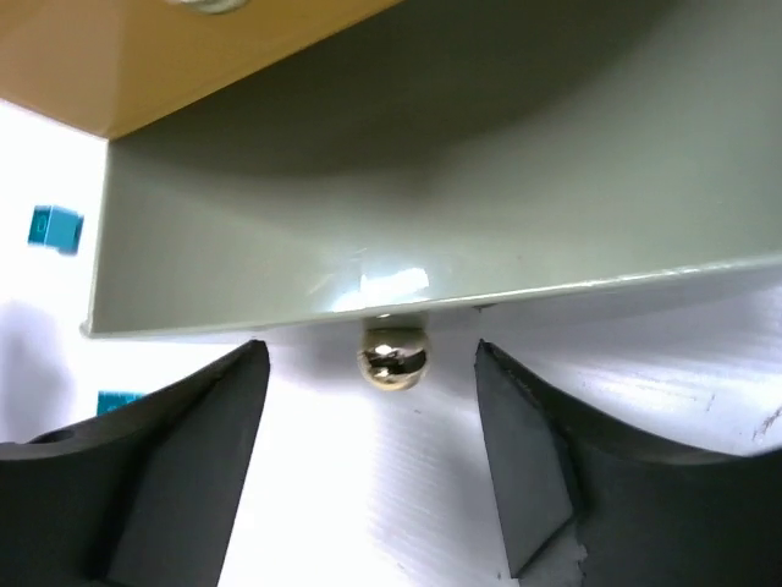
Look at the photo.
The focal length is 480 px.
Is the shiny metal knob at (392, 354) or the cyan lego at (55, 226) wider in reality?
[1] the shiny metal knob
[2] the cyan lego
2
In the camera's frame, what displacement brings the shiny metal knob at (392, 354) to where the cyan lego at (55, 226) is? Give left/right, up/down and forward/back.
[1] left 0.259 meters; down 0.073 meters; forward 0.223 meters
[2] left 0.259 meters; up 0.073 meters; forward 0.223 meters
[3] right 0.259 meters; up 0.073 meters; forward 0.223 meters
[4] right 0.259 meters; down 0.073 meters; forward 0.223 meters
2
